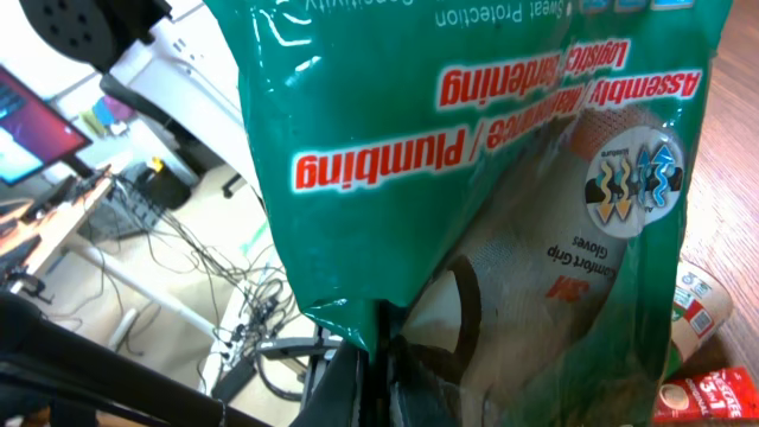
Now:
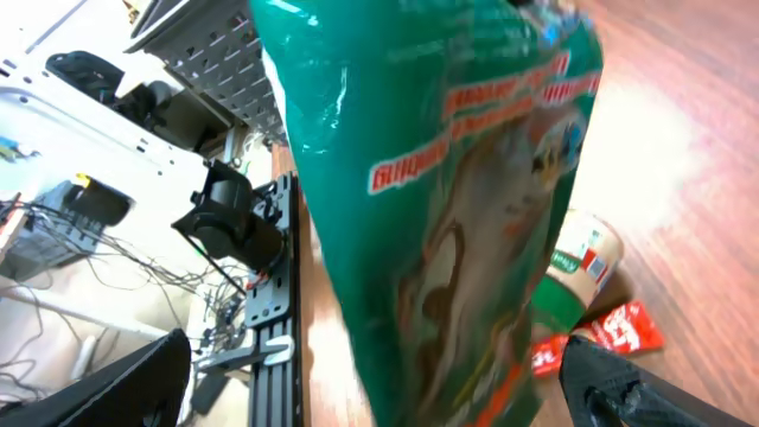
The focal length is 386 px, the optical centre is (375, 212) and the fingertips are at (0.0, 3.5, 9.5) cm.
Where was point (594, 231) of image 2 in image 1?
[703, 284]
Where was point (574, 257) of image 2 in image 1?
[678, 306]
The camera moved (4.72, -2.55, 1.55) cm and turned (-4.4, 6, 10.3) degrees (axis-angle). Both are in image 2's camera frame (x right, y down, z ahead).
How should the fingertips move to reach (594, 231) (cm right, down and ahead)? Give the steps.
Match in image 1: (703, 284)
Lens distortion: small
Without the rotation = (703, 284) rotated by (4.4, -6, -10.3) degrees = (642, 198)
Parallax in x = 642 - 594 = 48 px
Pixels from centre = 642 - 375 = 267 px
Depth = (focal length · move right - pixels from centre · move ahead) / parallax = (386 · 4.72 - 267 · 1.55) / 48 = (1821.92 - 413.85) / 48 = 1408.07 / 48 = 29.3 cm
Right of the camera = (x - centre x) · depth / focal length = (594 - 375) · 29.3 / 386 = 16.6 cm
Down from the camera = (y - centre y) · depth / focal length = (231 - 212) · 29.3 / 386 = 1.4 cm
Offset = (right, down, depth) - fingertips = (16.6, 1.4, 29.3) - (0.0, 3.5, 9.5) = (16.6, -2.1, 19.8) cm
Would the fingertips close on that exact spot? no
